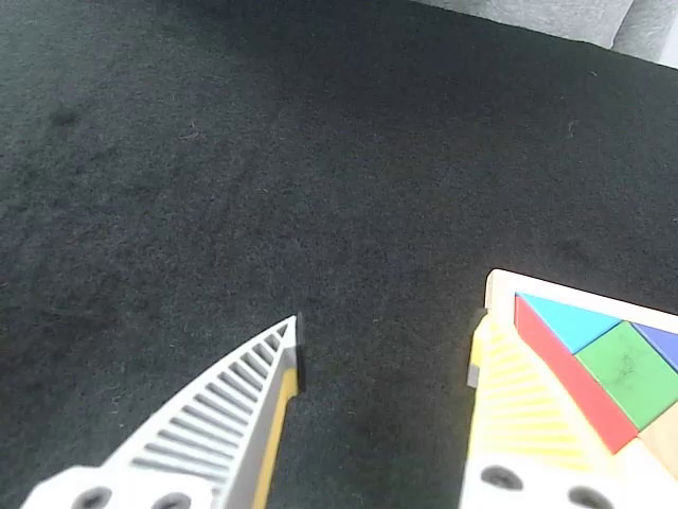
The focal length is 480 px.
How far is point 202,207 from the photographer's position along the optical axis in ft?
0.75

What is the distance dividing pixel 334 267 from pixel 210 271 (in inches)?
2.16

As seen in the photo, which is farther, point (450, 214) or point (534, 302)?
point (450, 214)

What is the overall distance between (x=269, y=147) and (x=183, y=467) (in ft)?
0.65

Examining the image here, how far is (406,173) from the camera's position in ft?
0.85

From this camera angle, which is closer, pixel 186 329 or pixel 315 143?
pixel 186 329

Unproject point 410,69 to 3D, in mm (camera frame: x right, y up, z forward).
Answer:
(54, 116, 313)

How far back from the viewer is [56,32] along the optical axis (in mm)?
293

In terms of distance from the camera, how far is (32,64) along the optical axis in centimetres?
27.3

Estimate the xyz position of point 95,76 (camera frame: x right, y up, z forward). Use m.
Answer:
(-0.131, 0.097, 0.273)

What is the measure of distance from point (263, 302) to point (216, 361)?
0.03 meters

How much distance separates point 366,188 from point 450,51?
0.14m

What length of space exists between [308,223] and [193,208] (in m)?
0.06

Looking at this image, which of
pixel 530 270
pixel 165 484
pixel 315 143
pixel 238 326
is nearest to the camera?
pixel 165 484

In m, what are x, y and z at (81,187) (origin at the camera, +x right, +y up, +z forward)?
(-0.116, 0.029, 0.227)

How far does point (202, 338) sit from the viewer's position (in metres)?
0.19

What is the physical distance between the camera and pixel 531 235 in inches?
9.66

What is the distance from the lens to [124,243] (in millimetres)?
213

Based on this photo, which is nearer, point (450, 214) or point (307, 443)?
point (307, 443)

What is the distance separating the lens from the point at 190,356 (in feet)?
0.62

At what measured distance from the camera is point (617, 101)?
0.32 meters

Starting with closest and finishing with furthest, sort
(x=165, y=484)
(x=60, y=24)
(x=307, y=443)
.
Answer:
(x=165, y=484)
(x=307, y=443)
(x=60, y=24)
